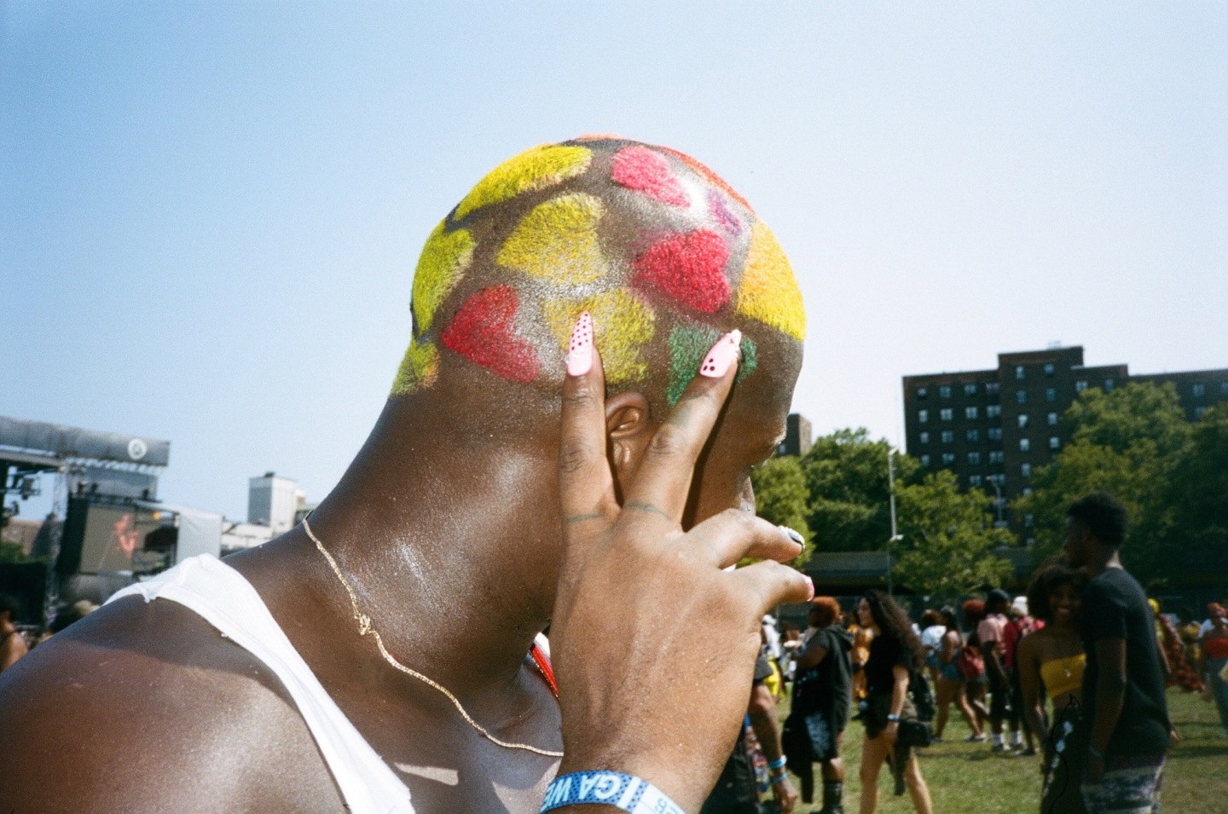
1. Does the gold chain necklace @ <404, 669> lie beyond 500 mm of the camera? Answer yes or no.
Yes
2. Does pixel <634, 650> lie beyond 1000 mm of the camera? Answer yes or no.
No
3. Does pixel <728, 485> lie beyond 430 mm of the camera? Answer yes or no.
Yes
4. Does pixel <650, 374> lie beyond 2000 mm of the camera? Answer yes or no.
No
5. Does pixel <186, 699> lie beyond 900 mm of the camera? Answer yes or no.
No
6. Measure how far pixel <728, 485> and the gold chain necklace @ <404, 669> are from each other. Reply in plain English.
Pixel <728, 485> and the gold chain necklace @ <404, 669> are 19.6 cm apart.
